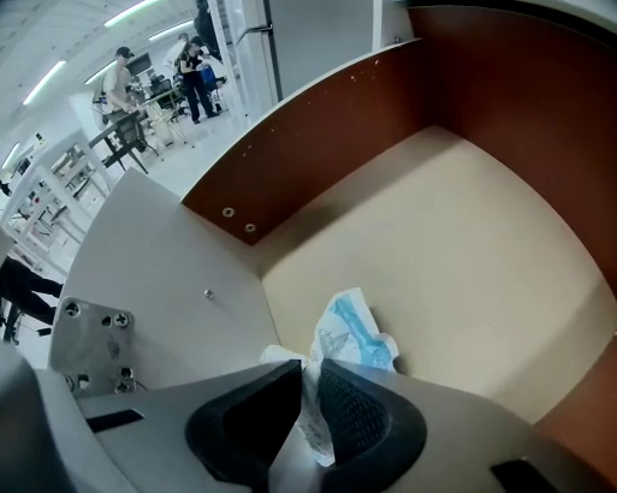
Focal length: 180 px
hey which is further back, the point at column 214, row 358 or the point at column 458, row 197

The point at column 458, row 197 is further.

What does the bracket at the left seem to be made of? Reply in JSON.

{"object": "bracket", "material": "metal"}

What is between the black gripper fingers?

It is a crumpled white and light blue piece of thin material, possibly a wrapper or tissue packet.

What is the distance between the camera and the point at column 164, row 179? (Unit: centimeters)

Its depth is about 144.7 cm.

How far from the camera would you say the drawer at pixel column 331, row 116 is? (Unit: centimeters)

Approximately 14.6 cm.

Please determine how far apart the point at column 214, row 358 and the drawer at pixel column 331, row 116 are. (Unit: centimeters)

Somewhere around 20.9 cm.

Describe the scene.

A gripper with black fingertips is holding a crumpled white and blue item inside an open compartment with a beige base and reddish-brown sides. Beyond it is a bright room with white ceiling lights, tables and equipment. A few people are standing in the background.

